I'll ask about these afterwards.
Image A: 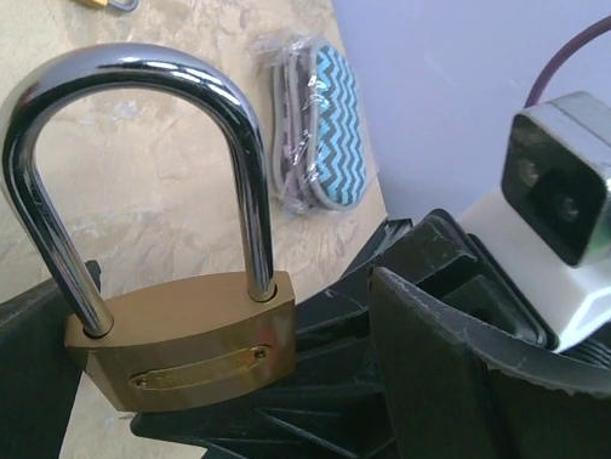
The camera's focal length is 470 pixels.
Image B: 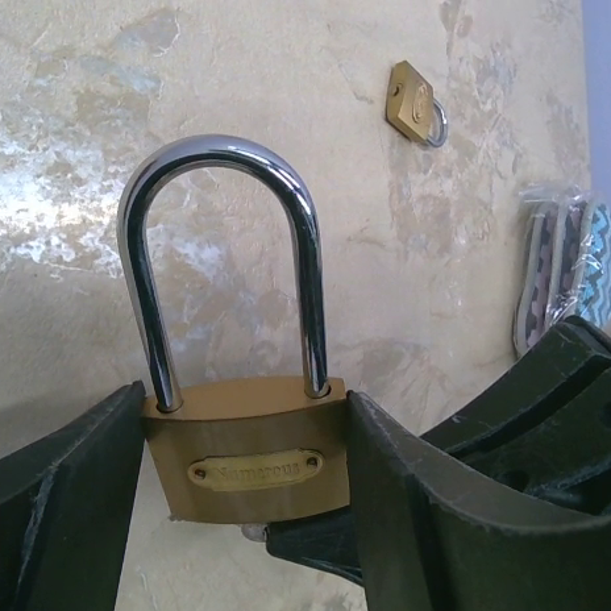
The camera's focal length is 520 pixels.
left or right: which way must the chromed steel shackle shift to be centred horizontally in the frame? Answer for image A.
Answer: Right
